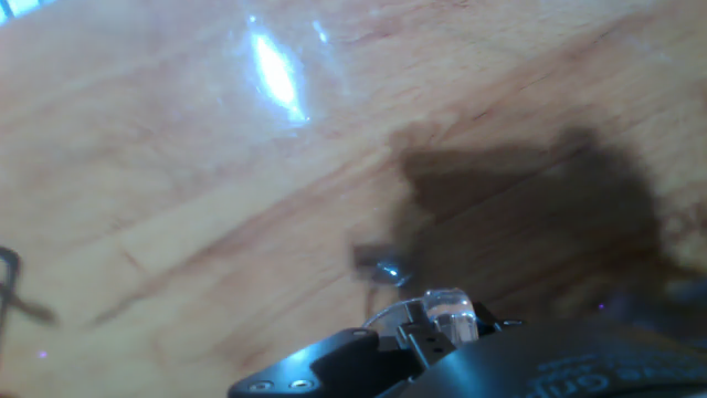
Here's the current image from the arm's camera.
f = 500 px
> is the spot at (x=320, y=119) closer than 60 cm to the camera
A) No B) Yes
B)
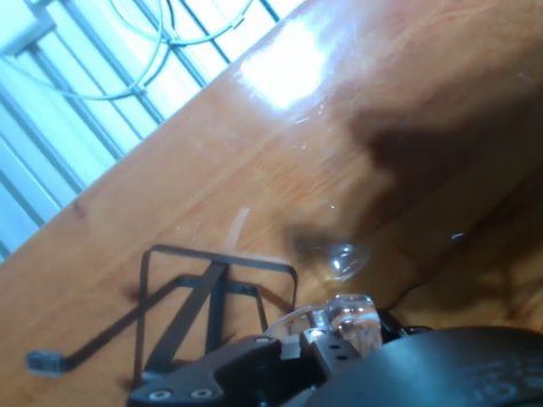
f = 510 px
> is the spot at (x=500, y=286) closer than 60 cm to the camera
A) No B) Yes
B)
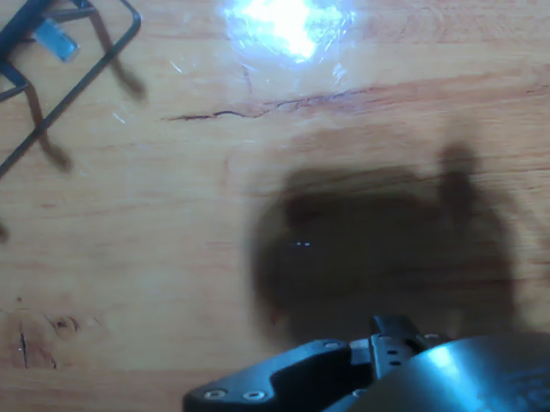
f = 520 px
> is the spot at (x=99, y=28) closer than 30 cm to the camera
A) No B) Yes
A)
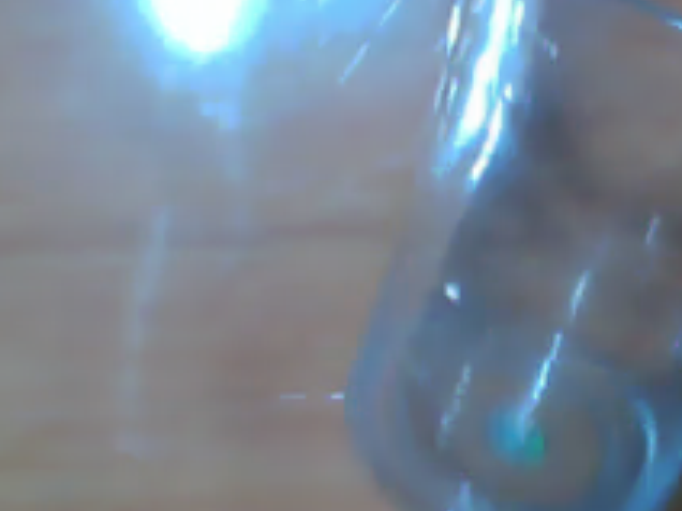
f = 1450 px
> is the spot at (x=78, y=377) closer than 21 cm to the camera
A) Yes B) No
B)
